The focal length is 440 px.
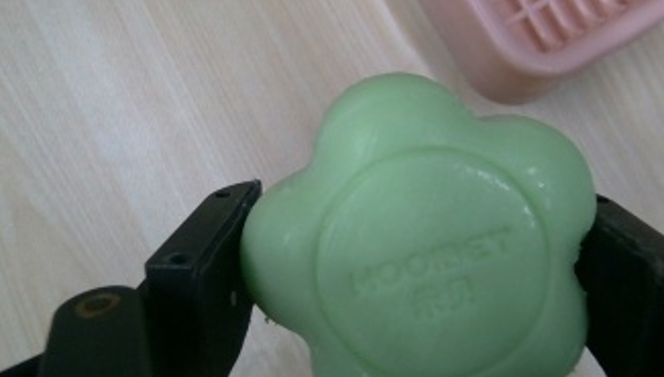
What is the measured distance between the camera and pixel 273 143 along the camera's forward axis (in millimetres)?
172

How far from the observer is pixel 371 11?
0.556 feet

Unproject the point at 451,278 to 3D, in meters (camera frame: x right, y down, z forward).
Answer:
(0.017, 0.013, 0.062)

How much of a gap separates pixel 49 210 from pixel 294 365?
111mm

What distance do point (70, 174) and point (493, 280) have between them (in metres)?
0.168

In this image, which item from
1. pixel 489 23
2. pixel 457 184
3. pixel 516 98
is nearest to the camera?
pixel 457 184

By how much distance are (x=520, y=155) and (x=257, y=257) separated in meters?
0.042

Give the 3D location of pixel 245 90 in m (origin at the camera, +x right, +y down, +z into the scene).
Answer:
(-0.033, -0.038, 0.172)

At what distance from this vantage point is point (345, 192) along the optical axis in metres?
0.063

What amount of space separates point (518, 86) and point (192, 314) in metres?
0.127

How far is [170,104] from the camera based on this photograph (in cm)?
17.4

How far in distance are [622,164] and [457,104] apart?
13.6 centimetres

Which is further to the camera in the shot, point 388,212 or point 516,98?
point 516,98

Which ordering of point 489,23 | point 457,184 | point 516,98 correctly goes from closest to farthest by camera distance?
point 457,184 → point 489,23 → point 516,98

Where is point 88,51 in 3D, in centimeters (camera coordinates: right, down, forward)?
(-9.4, -5.3, 17.5)

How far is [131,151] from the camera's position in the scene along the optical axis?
174 millimetres

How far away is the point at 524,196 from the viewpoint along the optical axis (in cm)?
6.1

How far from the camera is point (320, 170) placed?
0.066 metres

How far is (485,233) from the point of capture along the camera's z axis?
6.1 centimetres

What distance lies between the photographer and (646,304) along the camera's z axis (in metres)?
0.061

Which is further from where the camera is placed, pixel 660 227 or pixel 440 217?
pixel 660 227

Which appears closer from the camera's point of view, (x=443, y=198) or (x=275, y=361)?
(x=443, y=198)

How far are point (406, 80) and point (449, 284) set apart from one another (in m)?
0.030
